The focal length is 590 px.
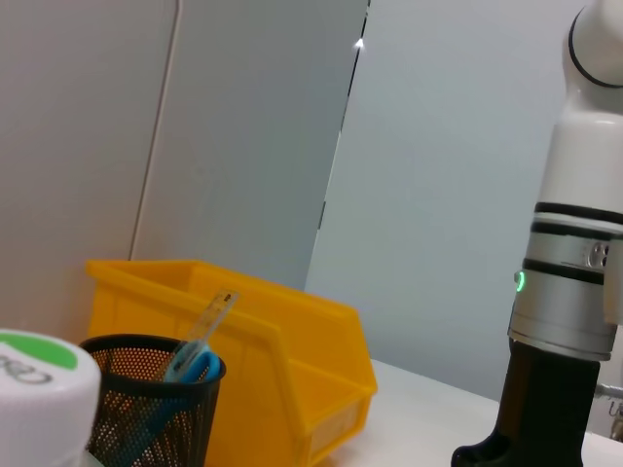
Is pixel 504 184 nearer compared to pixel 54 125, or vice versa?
pixel 54 125

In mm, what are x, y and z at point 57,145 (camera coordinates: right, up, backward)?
(-189, 69, -457)

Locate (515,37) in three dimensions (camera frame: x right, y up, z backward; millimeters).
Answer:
(299, 282, -849)

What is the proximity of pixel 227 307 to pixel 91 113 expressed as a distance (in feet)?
0.718

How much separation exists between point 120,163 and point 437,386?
0.493 m

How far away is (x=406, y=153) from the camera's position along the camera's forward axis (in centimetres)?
88.6

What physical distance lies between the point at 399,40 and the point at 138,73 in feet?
1.613

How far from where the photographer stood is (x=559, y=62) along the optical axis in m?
0.837

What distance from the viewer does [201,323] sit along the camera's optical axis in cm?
37.7

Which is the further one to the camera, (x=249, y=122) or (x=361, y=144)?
(x=361, y=144)

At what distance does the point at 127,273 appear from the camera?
508 mm

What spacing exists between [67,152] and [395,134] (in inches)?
21.16

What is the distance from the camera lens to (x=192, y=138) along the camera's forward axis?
594 mm

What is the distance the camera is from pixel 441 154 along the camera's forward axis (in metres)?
0.876

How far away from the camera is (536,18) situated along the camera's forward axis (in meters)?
0.842

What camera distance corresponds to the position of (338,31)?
821 millimetres

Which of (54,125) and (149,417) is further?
(54,125)
